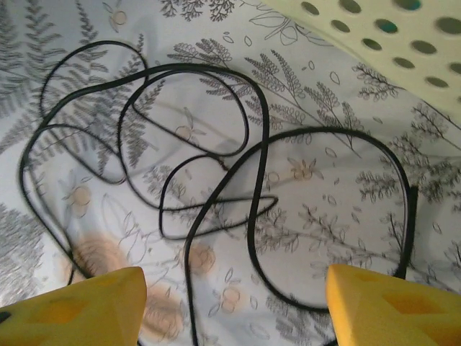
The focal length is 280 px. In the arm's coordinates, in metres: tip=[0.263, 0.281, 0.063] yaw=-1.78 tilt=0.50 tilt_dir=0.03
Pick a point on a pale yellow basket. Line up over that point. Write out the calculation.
Pale yellow basket: at (408, 39)
Spot straight below the gripper: (247, 247)
Offset right in the picture ≈ 0.062 m
Offset up in the picture ≈ 0.081 m
Picture right, in the arm's axes = (cos(yaw), sin(yaw)) = (cos(-1.78), sin(-1.78)) = (-0.208, -0.978)
Picture up, in the arm's axes = (-sin(yaw), cos(yaw)) = (0.978, -0.208)
Move = offset right * picture right + offset up * picture up = 0.062 * (-0.208, -0.978) + 0.081 * (0.978, -0.208) = (0.066, -0.077) m
New position = tip + move = (0.263, 0.281) + (0.066, -0.077) = (0.329, 0.204) m
Distance to move = sqrt(0.066^2 + (-0.077)^2) = 0.101 m
Lined up to begin with (within 0.02 m)? 0.101 >= 0.02, so no
